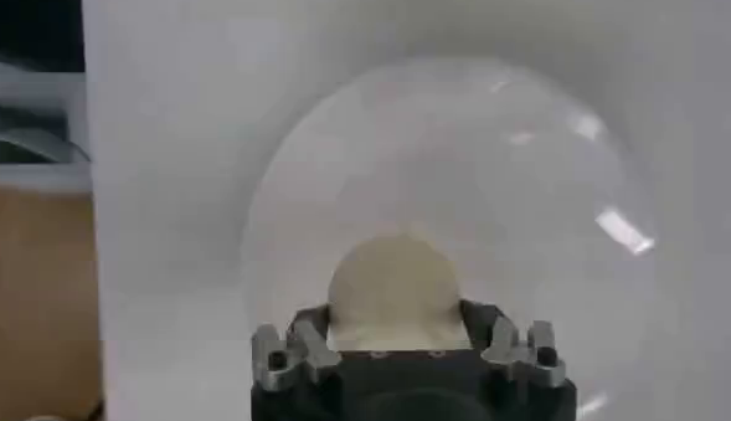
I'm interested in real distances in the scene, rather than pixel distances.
> Can you measure the spot at (121, 82) to the spot at (258, 154)?
Best guess: 0.110 meters.
> Estimate how far from the lens the plate near (538, 194) is.
The depth is 0.311 meters.
> how far away is the spot at (233, 260) from the plate near (538, 194)
That's roughly 0.237 meters.
> What is the Euclidean distance between the spot at (155, 321) and the spot at (714, 273)?
About 0.449 meters, straight-line.
